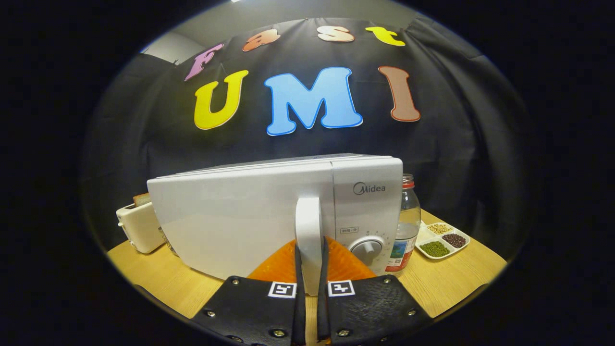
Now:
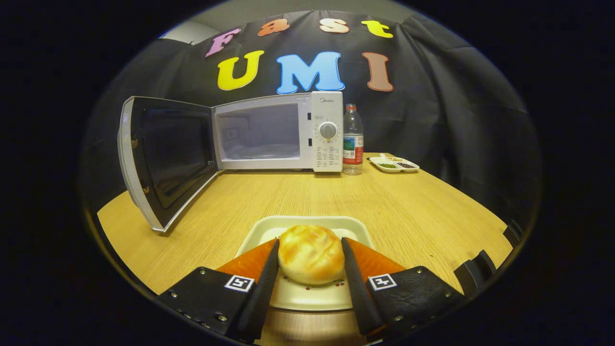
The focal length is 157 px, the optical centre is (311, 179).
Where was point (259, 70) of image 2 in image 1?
[242, 99]
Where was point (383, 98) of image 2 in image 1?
[410, 131]
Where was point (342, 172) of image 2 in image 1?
hidden
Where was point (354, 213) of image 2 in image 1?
out of view
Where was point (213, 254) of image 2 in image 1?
out of view
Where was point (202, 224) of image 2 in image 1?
out of view
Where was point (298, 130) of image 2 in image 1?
hidden
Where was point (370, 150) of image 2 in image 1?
hidden
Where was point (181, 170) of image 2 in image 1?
out of view
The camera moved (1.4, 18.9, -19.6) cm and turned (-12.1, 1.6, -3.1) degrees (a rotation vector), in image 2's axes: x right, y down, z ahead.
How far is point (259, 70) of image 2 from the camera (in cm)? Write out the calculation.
Match in image 1: (242, 99)
Lens distortion: too large to triangulate
Depth ≈ 60.7 cm
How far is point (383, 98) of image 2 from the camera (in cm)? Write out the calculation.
Match in image 1: (410, 131)
Lens distortion: too large to triangulate
Depth ≈ 63.1 cm
